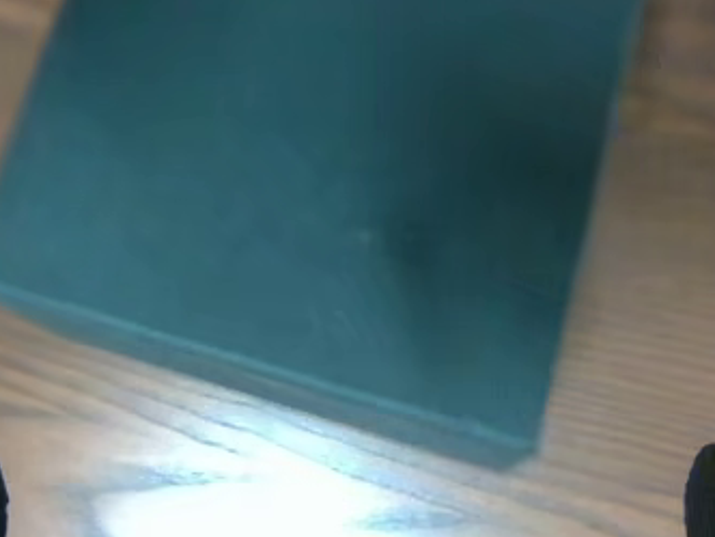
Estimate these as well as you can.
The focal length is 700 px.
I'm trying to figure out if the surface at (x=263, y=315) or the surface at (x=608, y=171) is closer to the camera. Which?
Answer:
The surface at (x=263, y=315).
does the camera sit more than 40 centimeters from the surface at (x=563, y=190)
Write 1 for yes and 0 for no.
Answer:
0
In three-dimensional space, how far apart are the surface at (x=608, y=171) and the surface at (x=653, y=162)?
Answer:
Approx. 2 centimeters.
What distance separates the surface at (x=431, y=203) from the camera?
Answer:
Approx. 23 centimeters.
